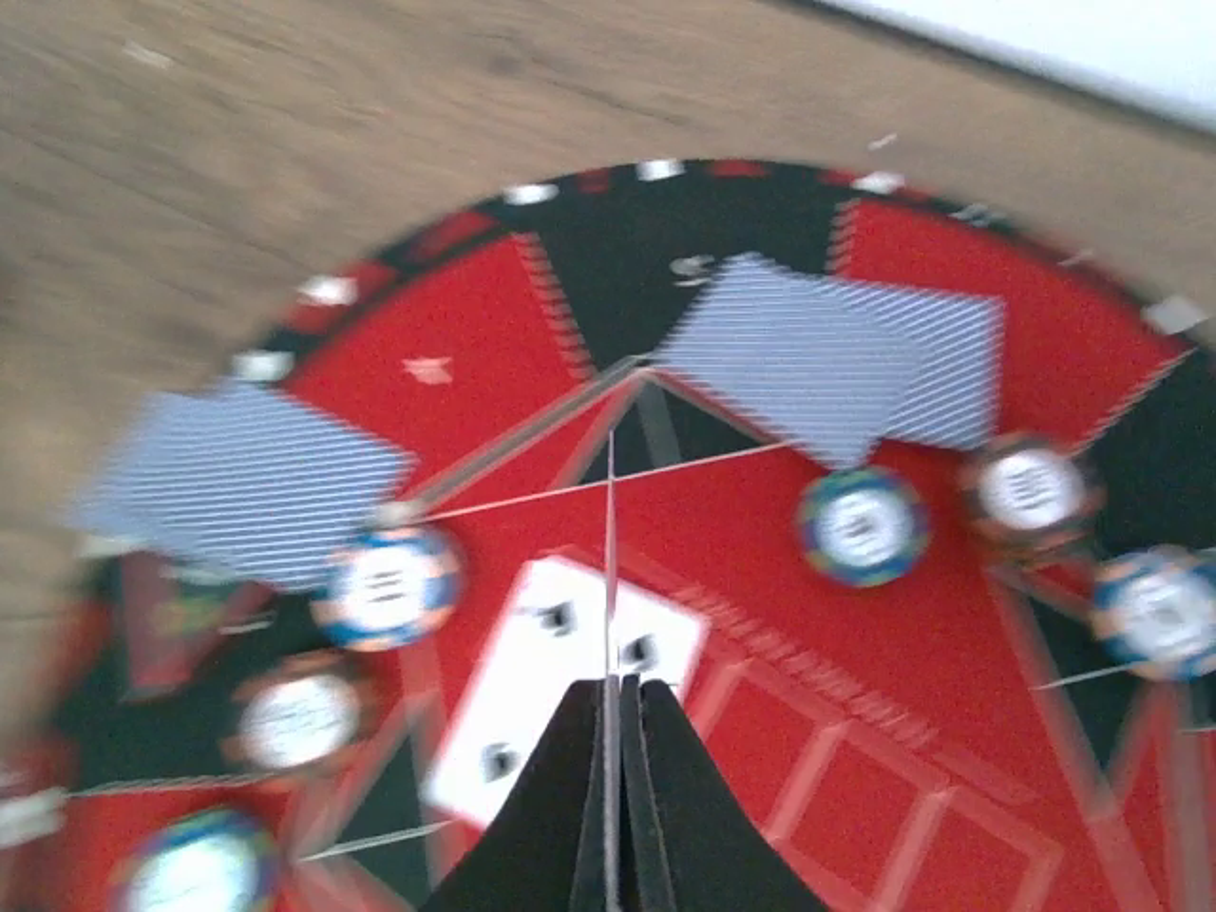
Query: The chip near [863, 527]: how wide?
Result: roughly 47 millimetres
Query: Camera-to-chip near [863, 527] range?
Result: roughly 260 millimetres
